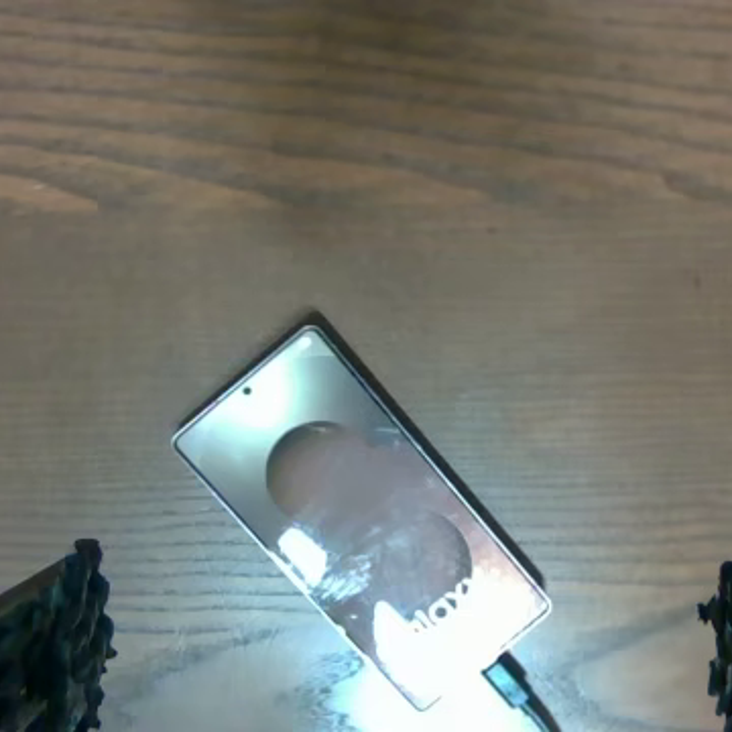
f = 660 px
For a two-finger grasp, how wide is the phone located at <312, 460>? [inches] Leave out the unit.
3.1

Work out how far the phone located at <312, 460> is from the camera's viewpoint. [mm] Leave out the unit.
272

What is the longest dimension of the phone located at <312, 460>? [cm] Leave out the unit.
16.3

